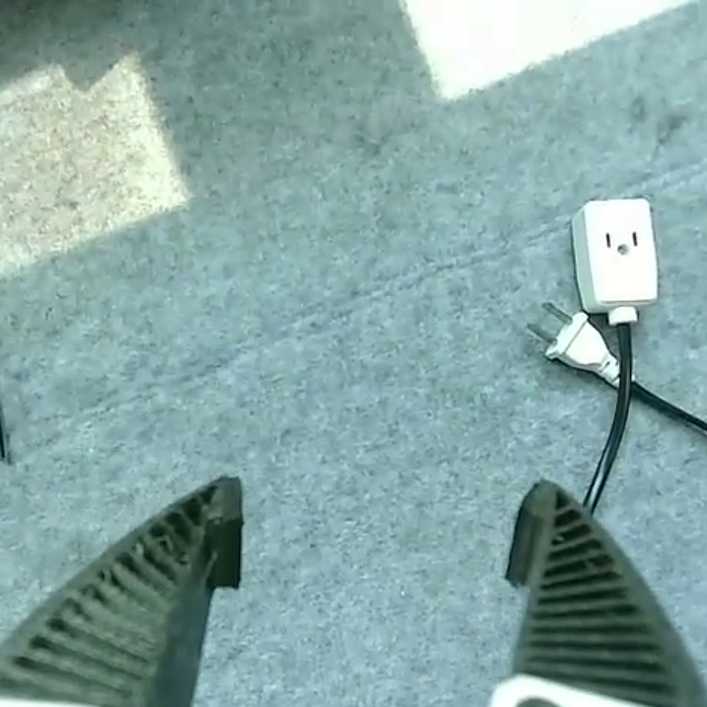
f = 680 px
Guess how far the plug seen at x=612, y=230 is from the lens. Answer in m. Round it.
~0.31 m
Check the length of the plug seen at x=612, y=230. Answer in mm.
~55 mm
